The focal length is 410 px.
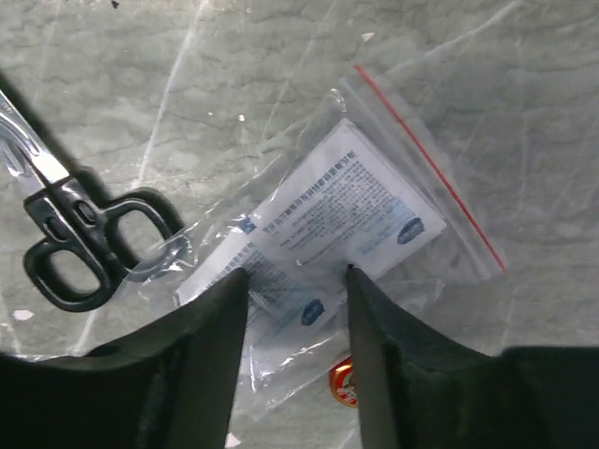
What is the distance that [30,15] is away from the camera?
0.128m

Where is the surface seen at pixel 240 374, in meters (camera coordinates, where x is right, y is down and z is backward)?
(-0.024, 0.062, -0.167)

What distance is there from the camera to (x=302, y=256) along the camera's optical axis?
14.4 centimetres

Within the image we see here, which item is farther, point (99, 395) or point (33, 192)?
point (33, 192)

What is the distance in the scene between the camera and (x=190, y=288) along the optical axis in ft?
0.524

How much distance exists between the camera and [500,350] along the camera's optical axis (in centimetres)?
16.6

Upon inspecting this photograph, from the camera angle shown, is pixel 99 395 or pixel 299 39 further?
pixel 299 39

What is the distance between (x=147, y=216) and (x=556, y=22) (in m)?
0.150

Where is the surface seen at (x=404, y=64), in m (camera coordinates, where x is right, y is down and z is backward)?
(0.034, -0.051, -0.128)

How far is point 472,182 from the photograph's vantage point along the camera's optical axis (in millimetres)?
141

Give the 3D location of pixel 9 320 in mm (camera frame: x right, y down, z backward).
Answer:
(-121, 40, -170)

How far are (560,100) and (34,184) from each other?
0.607 feet

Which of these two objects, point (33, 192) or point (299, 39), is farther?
point (33, 192)

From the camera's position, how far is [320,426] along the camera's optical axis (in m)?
0.185

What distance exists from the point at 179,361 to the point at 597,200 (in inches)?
5.93

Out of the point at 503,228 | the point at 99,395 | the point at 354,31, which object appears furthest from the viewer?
the point at 503,228

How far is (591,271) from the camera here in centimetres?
15.2

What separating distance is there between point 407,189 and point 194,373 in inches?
3.72

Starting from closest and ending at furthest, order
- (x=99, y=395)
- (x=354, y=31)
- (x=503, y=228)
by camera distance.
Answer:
(x=99, y=395) → (x=354, y=31) → (x=503, y=228)

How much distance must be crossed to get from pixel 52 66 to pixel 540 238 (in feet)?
0.593

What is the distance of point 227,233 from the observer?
152 millimetres

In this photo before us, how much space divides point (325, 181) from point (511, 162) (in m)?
0.066

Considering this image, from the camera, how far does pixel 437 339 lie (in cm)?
8.2
